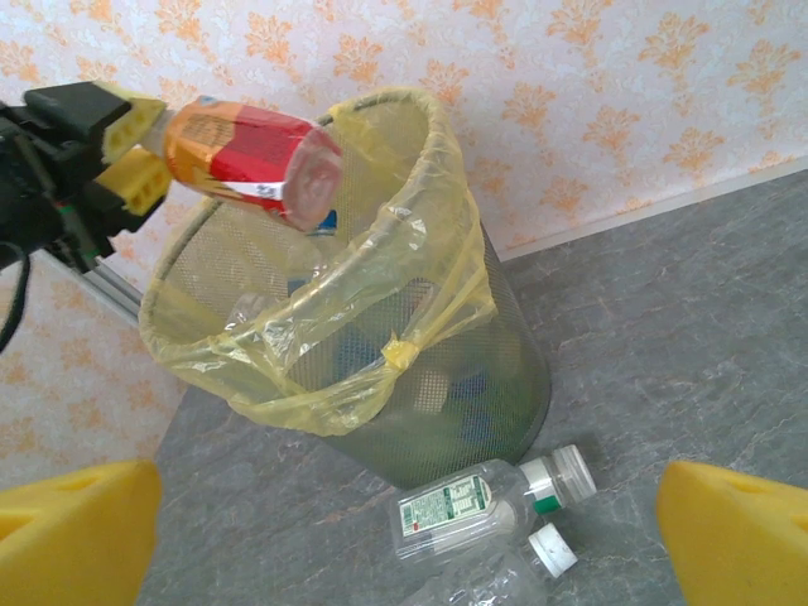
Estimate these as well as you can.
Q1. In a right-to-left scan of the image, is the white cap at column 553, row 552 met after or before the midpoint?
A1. Before

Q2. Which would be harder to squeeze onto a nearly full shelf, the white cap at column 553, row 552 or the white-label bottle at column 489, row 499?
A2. The white-label bottle

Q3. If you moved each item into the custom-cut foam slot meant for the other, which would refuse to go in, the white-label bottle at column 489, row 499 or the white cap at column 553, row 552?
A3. The white-label bottle

